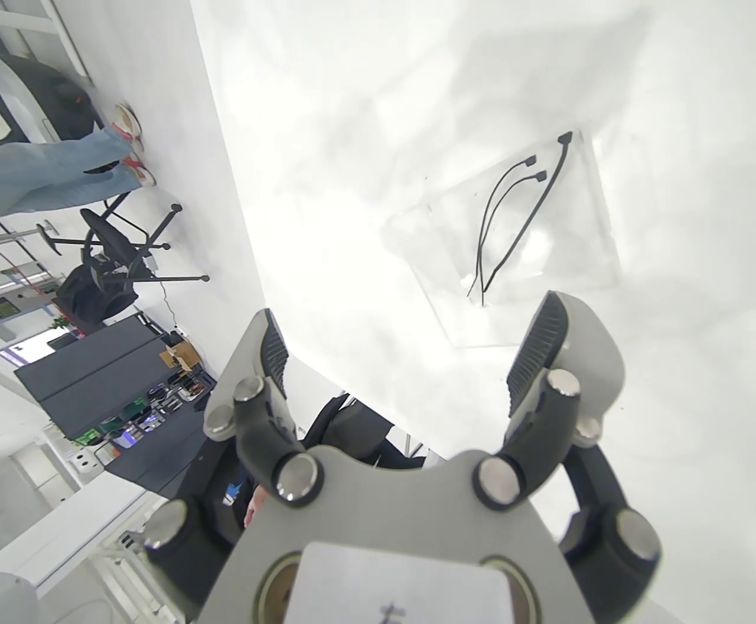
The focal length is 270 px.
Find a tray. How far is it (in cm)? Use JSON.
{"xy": [609, 248], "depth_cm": 13.7}
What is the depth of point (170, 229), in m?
2.14
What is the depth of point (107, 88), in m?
1.55
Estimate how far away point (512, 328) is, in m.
0.19
